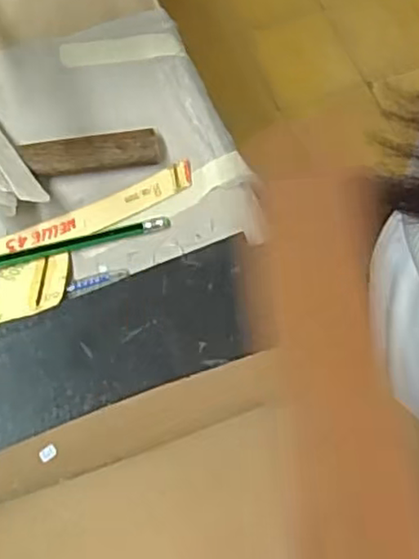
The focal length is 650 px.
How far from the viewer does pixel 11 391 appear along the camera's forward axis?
345 millimetres

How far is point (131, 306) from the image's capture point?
1.190ft

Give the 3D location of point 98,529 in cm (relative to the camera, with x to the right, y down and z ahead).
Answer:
(-3.8, 8.0, 23.5)

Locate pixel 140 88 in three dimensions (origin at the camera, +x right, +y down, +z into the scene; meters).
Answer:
(-0.049, -0.135, 0.443)

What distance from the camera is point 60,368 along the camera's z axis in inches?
13.77

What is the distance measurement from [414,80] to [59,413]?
3.948 feet

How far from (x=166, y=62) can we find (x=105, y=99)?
5.1cm

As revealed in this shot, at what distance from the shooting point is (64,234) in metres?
0.408

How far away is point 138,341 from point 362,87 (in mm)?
1094

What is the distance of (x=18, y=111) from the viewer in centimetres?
43.2

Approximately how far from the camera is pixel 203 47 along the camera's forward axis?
129.1 cm

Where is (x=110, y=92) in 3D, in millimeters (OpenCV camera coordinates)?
(-70, -132, 442)

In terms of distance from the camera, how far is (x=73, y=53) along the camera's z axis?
44.6cm

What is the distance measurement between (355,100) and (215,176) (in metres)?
0.957

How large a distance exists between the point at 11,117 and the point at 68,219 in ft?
0.288

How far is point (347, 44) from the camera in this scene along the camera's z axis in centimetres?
135.2

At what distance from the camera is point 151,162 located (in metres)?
0.422
